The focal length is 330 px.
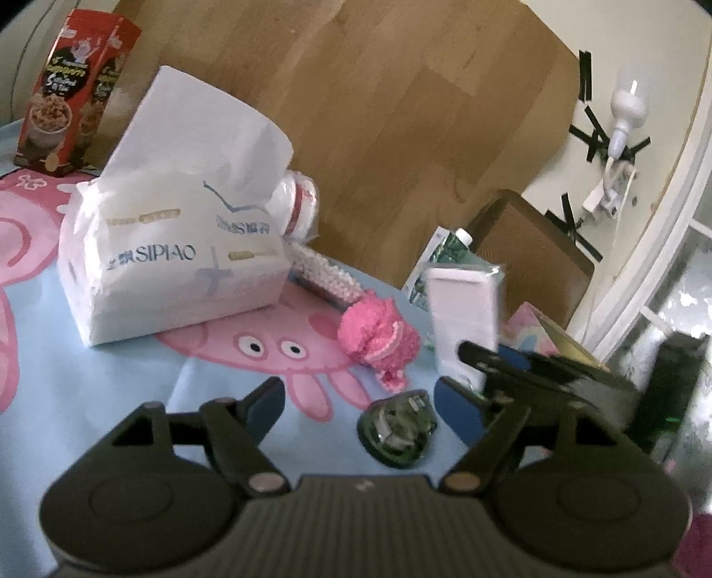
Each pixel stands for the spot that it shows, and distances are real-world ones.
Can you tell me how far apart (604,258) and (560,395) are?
0.650 metres

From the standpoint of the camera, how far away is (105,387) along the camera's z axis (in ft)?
0.386

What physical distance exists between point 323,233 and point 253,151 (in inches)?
11.57

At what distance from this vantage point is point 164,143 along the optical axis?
127mm

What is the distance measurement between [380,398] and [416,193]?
14.02 inches

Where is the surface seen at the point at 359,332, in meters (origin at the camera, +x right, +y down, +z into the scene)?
(-0.003, 0.019, 0.228)

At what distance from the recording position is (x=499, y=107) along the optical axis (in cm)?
41.5

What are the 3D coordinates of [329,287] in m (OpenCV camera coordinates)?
(-0.029, -0.015, 0.278)

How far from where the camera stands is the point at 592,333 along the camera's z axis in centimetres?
69.6

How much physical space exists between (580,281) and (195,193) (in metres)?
0.710

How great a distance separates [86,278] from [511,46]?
58.8 cm

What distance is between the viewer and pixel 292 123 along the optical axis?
1.329 ft

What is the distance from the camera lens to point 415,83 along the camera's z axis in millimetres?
392

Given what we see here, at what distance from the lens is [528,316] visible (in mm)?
496

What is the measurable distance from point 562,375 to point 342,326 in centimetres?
17.6

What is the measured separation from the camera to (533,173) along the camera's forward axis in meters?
0.488

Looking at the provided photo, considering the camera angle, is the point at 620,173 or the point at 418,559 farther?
the point at 620,173

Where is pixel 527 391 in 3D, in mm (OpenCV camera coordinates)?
(104, 55, 188)

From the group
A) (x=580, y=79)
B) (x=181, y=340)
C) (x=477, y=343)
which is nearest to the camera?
(x=181, y=340)

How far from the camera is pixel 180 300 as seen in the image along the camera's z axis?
16.3 centimetres

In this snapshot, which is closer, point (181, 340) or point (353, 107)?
point (181, 340)

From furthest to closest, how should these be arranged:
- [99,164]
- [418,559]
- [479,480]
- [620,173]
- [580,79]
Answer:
[620,173] → [580,79] → [99,164] → [479,480] → [418,559]

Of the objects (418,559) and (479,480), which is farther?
(479,480)
